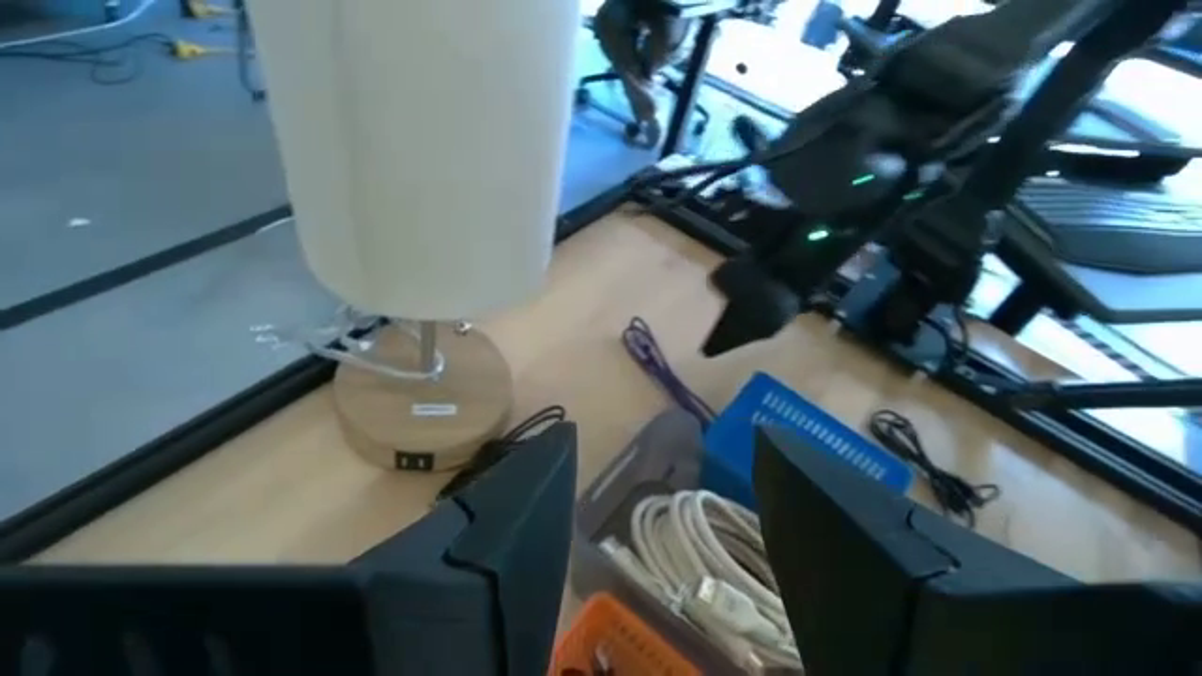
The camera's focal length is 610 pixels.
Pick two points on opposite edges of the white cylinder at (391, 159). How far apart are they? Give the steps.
Real size: about 14.1 cm
Opposite edges: (282, 159), (562, 159)
Size in pixels = 562 - 282 = 280 px
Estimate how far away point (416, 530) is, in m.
0.067
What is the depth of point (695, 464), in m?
0.476
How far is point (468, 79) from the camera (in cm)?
25.7
